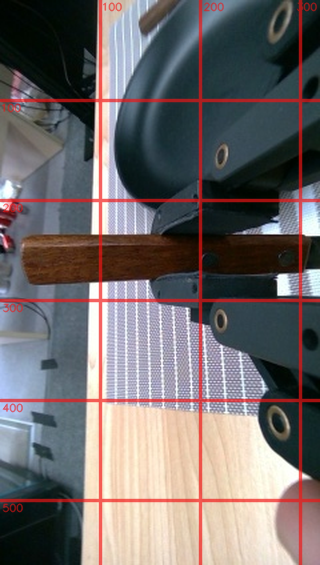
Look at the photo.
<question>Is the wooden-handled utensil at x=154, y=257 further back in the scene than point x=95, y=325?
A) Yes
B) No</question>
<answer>B)</answer>
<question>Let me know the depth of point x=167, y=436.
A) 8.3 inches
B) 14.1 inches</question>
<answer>A)</answer>
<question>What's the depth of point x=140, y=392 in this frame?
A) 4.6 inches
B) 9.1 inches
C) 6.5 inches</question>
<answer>B)</answer>
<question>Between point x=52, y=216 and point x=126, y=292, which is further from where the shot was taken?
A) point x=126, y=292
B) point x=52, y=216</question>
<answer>B)</answer>
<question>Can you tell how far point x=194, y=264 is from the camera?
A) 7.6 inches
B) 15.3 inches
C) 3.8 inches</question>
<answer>C)</answer>
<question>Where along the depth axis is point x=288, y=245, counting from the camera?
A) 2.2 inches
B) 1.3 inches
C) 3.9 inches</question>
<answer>C)</answer>
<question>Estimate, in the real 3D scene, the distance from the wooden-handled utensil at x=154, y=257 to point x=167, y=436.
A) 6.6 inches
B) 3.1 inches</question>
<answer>A)</answer>
